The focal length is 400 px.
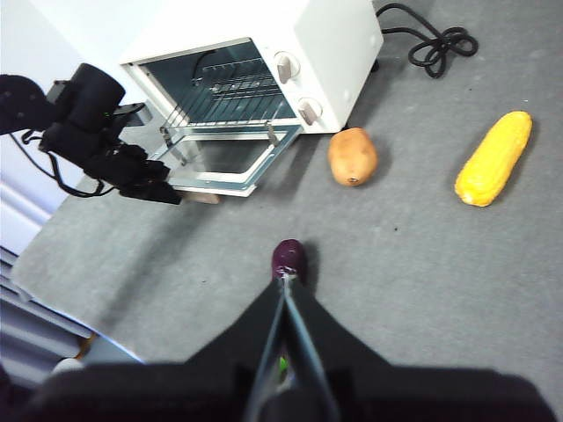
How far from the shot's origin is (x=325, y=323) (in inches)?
3.81

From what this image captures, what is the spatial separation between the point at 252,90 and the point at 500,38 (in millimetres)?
408

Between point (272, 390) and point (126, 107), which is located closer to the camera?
point (272, 390)

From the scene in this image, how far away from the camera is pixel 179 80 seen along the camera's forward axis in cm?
73.7

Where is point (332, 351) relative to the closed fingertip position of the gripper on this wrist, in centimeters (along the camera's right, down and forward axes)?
(0.9, 0.4, -5.0)

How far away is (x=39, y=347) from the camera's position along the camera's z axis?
1585 millimetres

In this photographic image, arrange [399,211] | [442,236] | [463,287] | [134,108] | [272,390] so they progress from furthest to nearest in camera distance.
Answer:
[134,108] > [399,211] > [442,236] > [463,287] > [272,390]

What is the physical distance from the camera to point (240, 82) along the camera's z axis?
77.3 centimetres

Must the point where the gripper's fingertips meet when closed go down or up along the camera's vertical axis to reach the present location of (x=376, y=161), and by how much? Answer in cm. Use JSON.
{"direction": "up", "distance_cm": 8.9}

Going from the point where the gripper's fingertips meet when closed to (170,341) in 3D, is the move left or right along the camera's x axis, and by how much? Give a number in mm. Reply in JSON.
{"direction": "left", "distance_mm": 158}

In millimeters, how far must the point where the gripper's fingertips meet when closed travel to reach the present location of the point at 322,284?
353

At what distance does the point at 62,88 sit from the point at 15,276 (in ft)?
1.714

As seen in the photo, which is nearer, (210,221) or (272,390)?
(272,390)

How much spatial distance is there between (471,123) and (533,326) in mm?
271

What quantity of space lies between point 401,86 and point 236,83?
0.326m

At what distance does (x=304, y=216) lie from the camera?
55.5 centimetres

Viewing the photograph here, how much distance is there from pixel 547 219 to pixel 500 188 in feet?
0.176

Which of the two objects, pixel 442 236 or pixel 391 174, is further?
pixel 391 174

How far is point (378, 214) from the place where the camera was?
501mm

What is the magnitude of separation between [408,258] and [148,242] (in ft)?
1.445

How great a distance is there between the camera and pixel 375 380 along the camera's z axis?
0.181 feet

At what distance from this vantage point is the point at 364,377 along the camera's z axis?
0.055 meters

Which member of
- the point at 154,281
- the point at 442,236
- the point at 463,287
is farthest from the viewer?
the point at 154,281

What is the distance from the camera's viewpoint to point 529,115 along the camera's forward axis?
1.587ft

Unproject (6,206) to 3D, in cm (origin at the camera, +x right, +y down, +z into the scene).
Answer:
(-97.6, -1.2, 137.6)

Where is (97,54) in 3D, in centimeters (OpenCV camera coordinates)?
(-66.4, -54.1, 138.3)

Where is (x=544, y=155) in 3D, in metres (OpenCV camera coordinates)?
(0.286, -0.061, 0.445)
